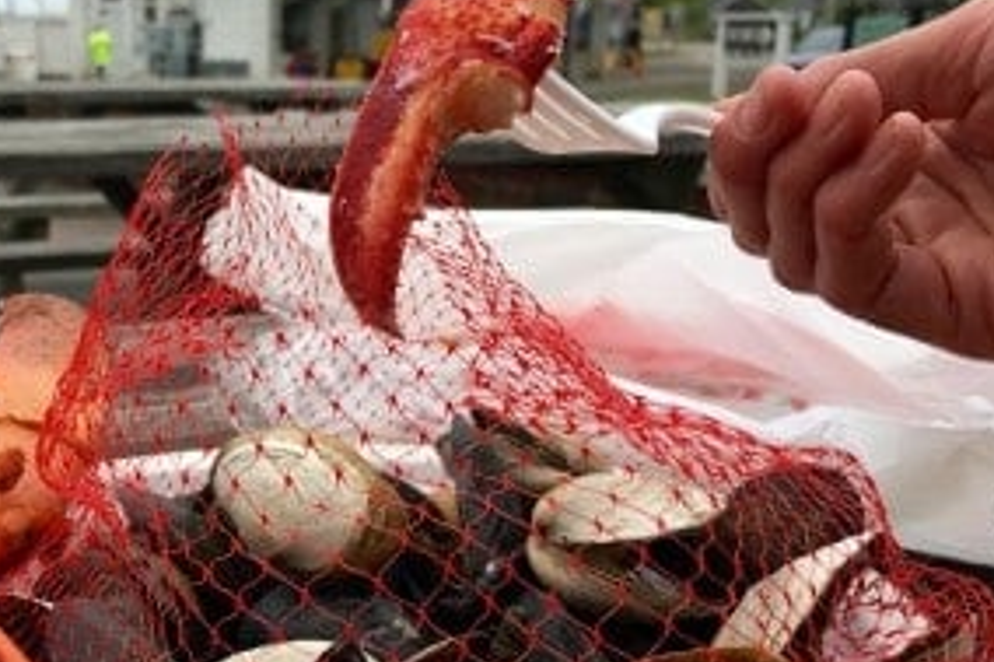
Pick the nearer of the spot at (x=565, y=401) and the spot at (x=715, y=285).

the spot at (x=565, y=401)

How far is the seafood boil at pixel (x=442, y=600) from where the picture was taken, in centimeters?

49.8 centimetres

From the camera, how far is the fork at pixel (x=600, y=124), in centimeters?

53.0 centimetres

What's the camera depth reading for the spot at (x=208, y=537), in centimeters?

51.5 centimetres

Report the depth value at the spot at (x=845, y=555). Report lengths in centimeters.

48.9 centimetres

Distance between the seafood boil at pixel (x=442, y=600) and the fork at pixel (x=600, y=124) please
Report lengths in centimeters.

11.6 centimetres

